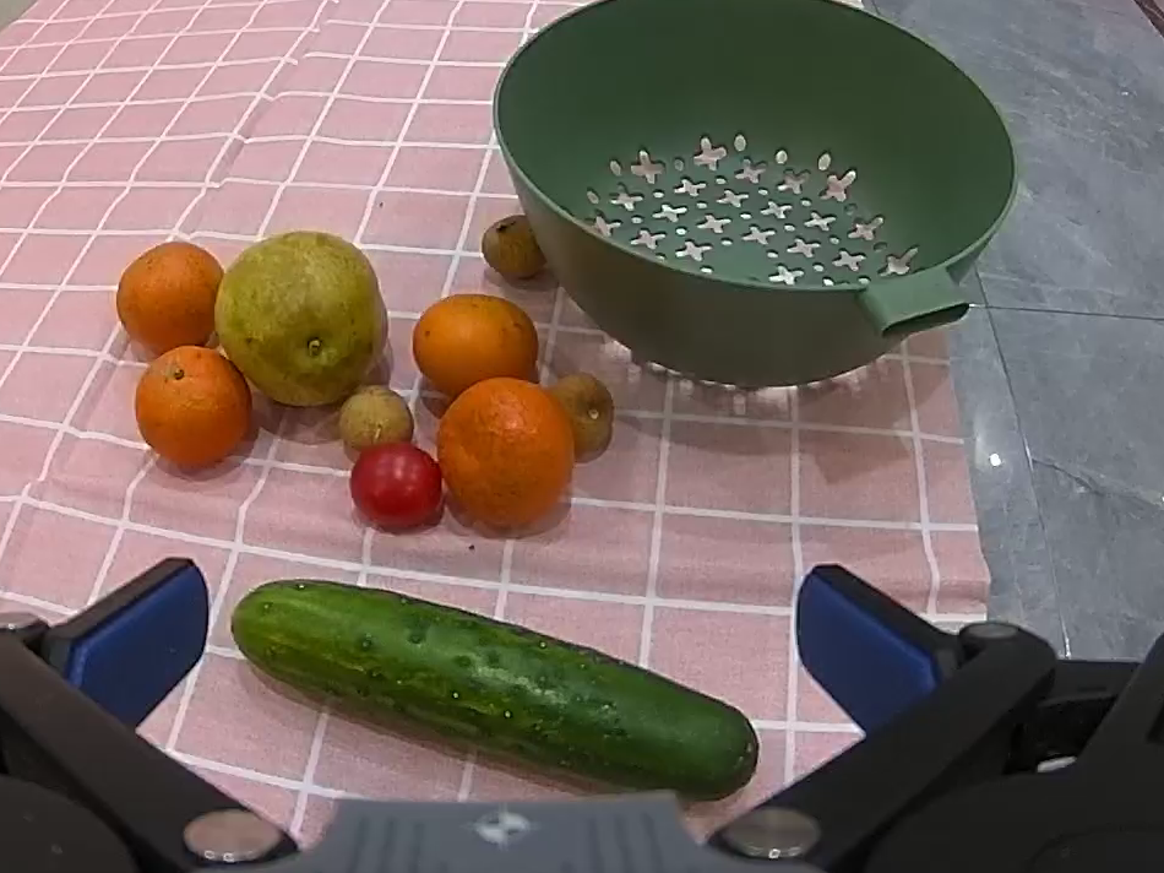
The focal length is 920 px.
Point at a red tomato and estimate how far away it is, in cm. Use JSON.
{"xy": [398, 481], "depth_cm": 29.7}
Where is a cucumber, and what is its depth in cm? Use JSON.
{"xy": [528, 697], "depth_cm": 23.0}
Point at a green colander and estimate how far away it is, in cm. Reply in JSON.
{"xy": [760, 182], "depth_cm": 41.3}
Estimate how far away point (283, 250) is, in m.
0.312
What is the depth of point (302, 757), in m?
0.255
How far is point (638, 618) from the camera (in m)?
0.279
